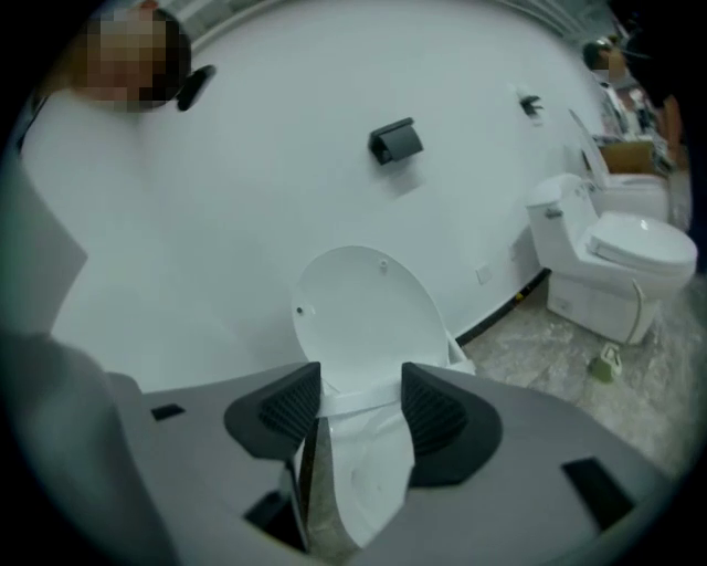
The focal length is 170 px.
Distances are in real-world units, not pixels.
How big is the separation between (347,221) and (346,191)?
0.117m

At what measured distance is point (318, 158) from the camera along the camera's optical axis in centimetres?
55.4

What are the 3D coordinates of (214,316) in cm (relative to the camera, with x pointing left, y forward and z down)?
(71.4, 66.9, 18.2)

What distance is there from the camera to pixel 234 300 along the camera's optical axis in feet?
2.265

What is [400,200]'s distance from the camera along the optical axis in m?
0.619

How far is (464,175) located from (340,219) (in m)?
0.590

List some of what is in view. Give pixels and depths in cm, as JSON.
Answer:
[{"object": "black fitting", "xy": [396, 142], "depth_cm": 46.7}, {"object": "lid", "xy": [366, 321], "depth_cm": 40.2}]

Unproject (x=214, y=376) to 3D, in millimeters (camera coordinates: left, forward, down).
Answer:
(810, 689, 544)

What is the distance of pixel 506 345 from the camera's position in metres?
0.661

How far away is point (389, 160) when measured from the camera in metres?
0.557

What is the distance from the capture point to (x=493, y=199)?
0.627 metres

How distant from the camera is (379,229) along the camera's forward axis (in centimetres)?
64.6

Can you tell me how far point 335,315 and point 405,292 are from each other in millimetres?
183

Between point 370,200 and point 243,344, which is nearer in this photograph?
point 370,200

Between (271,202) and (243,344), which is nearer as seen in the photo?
(271,202)

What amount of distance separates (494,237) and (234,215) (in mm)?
1203

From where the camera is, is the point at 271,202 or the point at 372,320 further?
the point at 271,202

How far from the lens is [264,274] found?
668mm
